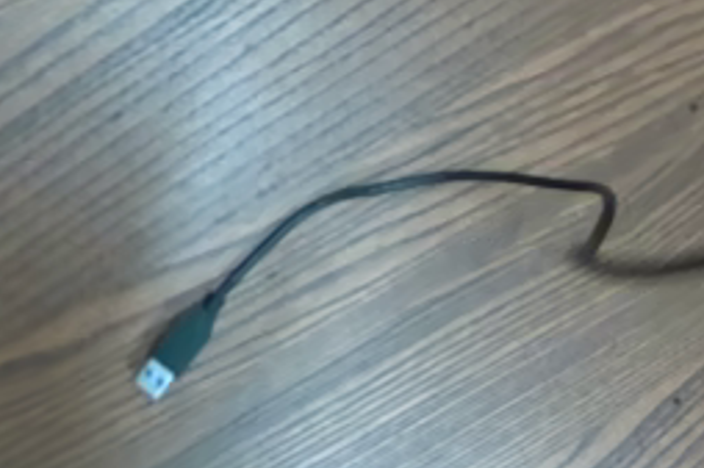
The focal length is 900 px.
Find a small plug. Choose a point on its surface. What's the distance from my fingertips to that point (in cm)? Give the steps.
Where the fingertips would meet: pixel (340, 447), depth ≈ 9.5 cm
Small plug: pixel (184, 339), depth ≈ 37.6 cm
Forward = object depth − fingertip depth = 37.6 − 9.5 = 28.1 cm
Right of the fingertips ≈ -6.8 cm
Down from the fingertips ≈ 5.4 cm
Total distance = √(forward² + right² + down²) = √(28.1² + (-6.8)² + 5.4²) = 29.4 cm
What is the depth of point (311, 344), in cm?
38.9
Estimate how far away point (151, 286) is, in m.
0.376
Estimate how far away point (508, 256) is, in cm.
41.0
